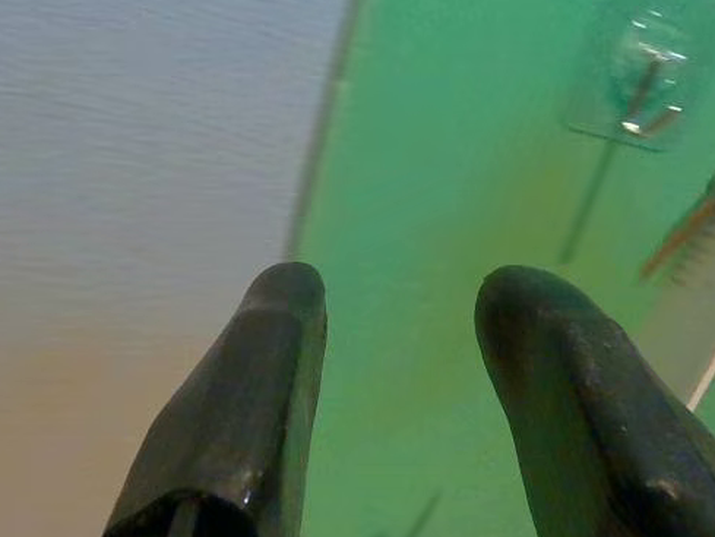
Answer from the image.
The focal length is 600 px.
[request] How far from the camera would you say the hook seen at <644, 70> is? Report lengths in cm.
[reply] The estimated depth of the hook seen at <644, 70> from the camera is 20.3 centimetres.
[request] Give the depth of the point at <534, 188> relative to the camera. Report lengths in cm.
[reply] Relative to the camera, the point at <534, 188> sits at a depth of 21.3 centimetres.
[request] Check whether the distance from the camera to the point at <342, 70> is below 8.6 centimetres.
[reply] No
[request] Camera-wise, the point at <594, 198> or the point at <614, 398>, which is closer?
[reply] Between the point at <614, 398> and the point at <594, 198>, the nearer to the camera turns out to be the point at <614, 398>.
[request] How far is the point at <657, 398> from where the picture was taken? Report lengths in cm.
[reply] The point at <657, 398> is at a depth of 6.4 centimetres.
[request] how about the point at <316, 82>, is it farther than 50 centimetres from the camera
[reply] No
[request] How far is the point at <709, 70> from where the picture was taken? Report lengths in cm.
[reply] The camera is separated from the point at <709, 70> by 21.0 centimetres.
